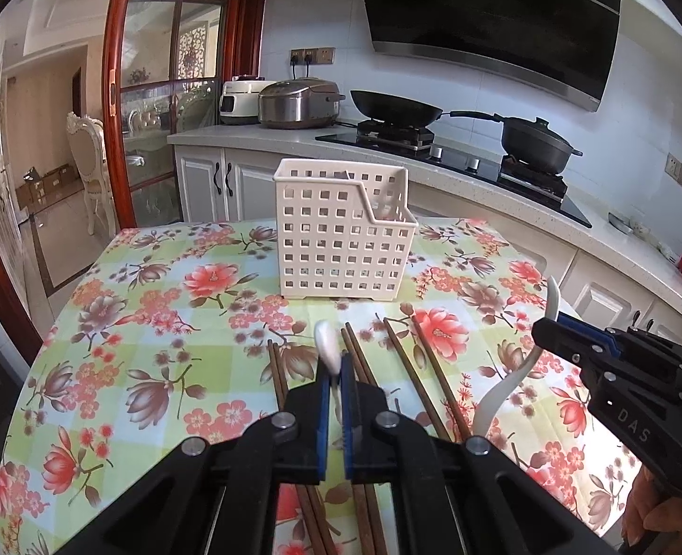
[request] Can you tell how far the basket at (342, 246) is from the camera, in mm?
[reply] about 304 mm
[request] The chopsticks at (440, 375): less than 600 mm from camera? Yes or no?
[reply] yes
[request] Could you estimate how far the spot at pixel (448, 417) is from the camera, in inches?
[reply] about 9.1 in
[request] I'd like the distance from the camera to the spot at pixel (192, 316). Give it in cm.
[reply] about 30.2 cm
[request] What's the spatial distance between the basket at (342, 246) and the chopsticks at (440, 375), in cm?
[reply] about 16.6 cm
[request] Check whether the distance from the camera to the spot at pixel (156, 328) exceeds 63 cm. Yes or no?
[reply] no
